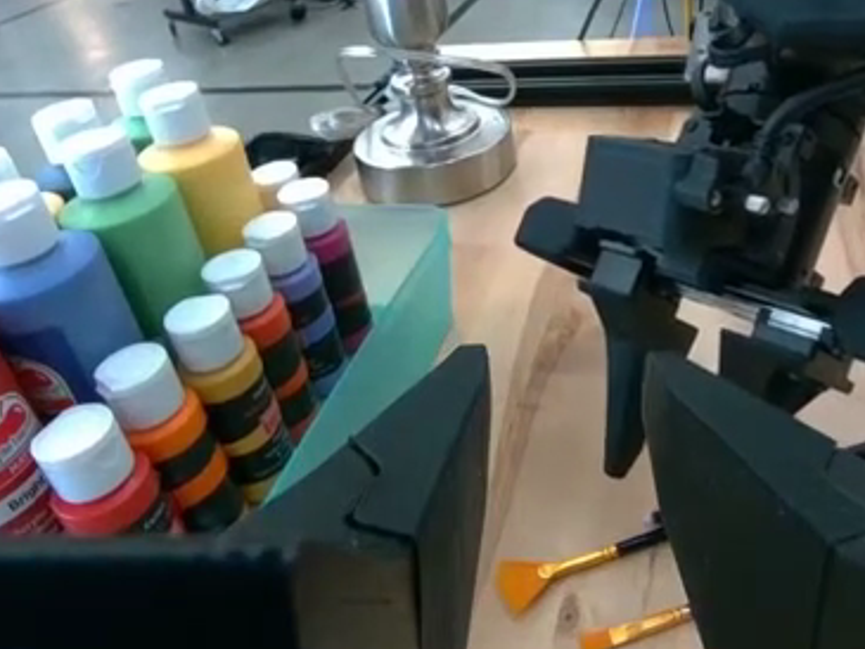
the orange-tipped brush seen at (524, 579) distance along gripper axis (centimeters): 14.3
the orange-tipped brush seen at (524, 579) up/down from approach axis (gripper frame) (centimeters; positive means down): 17.1
